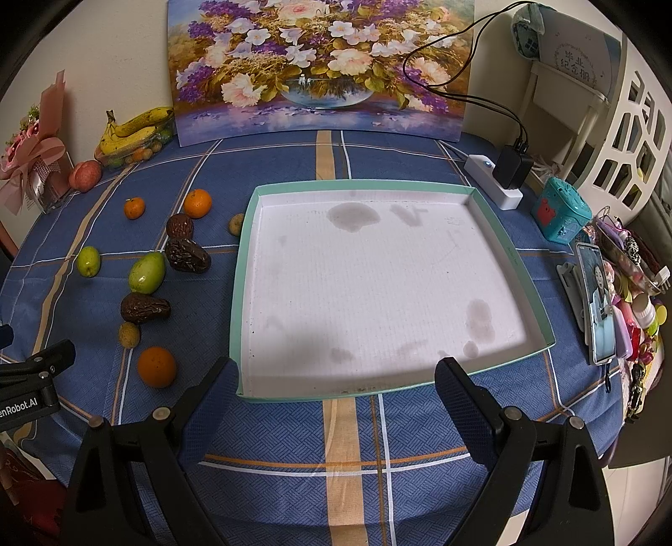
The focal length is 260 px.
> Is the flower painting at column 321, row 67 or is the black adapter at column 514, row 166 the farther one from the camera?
The flower painting
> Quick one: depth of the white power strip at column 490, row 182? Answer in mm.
~334 mm
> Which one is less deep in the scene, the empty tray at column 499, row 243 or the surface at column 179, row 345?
The surface at column 179, row 345
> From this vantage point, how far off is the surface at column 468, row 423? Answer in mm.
~72 mm
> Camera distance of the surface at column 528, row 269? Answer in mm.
~266 mm
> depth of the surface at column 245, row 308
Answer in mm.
~215 mm
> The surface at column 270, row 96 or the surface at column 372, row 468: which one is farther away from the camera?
The surface at column 270, row 96
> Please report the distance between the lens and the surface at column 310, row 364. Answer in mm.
~200 mm
